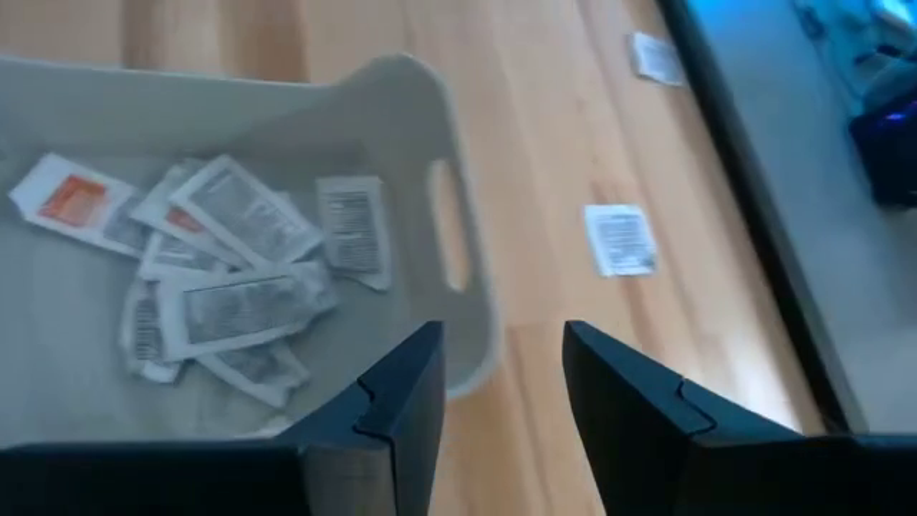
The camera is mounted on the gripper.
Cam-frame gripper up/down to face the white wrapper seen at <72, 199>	up
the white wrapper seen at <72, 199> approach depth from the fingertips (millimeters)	92
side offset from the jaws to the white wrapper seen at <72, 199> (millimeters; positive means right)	-176
